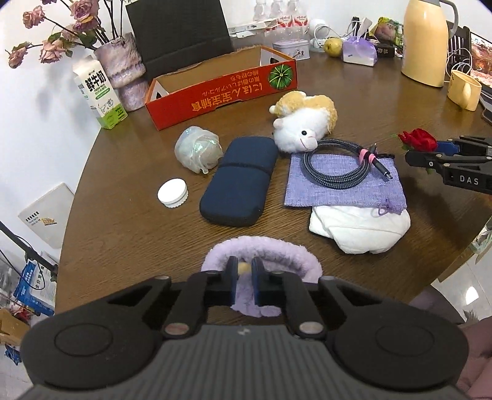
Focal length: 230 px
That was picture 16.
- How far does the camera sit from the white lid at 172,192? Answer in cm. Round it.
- 30 centimeters
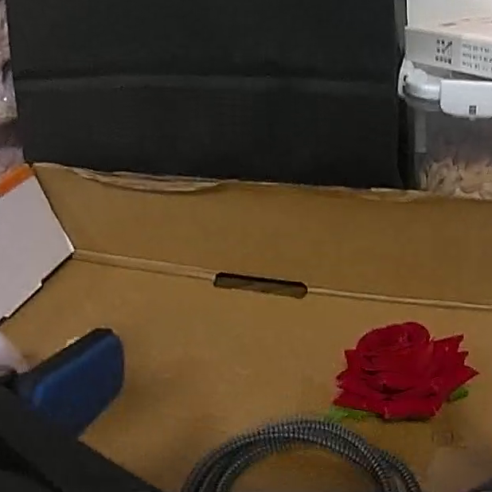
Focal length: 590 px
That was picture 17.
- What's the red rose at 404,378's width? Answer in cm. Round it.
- 6 centimeters
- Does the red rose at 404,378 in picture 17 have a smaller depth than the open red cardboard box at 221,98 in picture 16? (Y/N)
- Y
